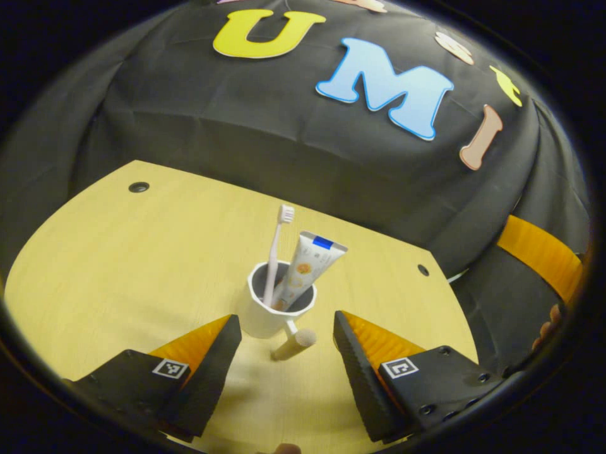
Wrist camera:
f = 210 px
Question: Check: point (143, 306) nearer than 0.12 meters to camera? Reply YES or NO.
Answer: NO

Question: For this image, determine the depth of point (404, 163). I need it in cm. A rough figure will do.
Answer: 57 centimeters

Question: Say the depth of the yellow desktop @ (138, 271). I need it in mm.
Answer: 253 millimeters

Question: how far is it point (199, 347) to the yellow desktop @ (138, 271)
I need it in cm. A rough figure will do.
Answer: 29 centimeters

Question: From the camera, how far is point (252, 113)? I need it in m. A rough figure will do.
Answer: 0.49 meters

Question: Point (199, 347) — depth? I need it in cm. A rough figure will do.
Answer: 8 centimeters

